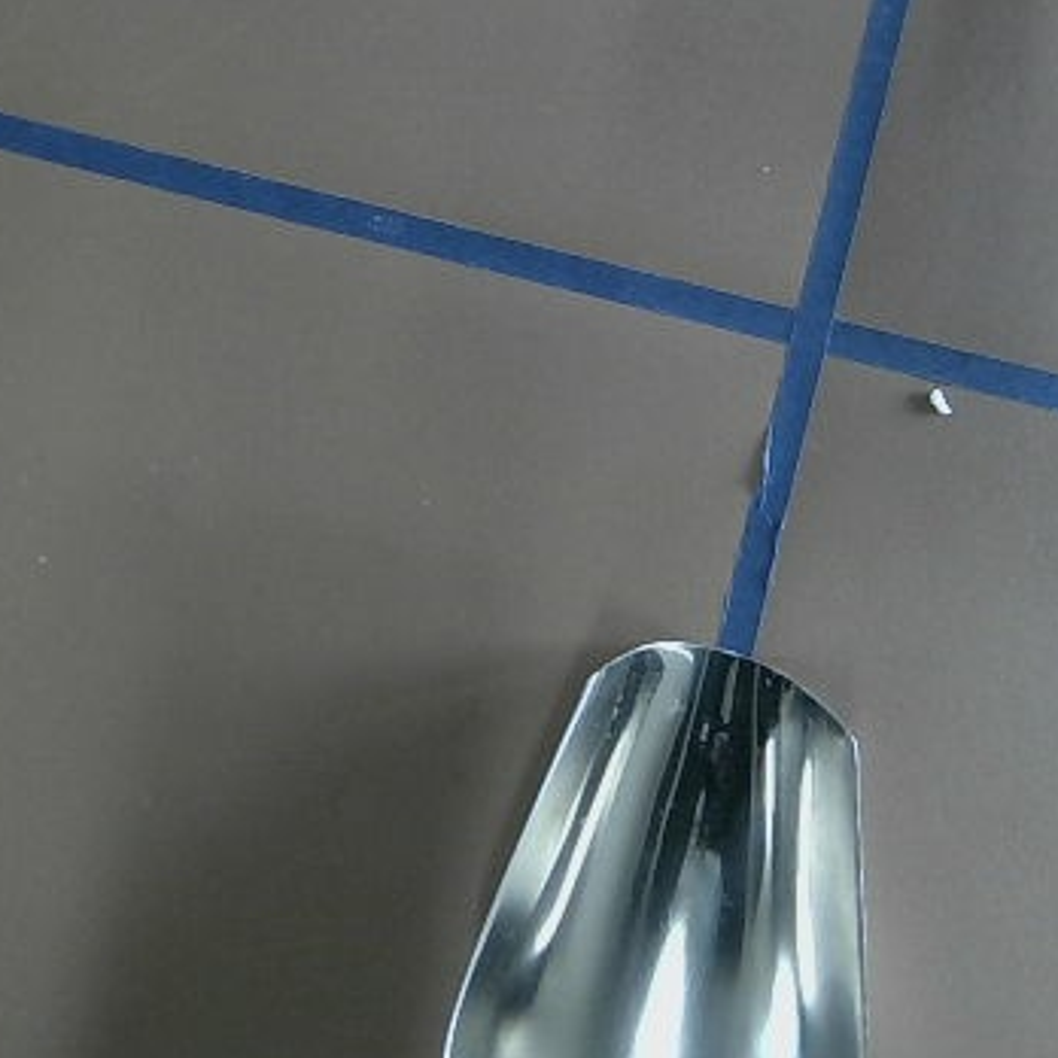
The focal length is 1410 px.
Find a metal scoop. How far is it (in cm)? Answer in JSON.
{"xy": [670, 947], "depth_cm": 33.7}
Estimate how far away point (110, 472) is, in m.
0.377
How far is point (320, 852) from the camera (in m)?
0.365
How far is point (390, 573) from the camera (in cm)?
37.5
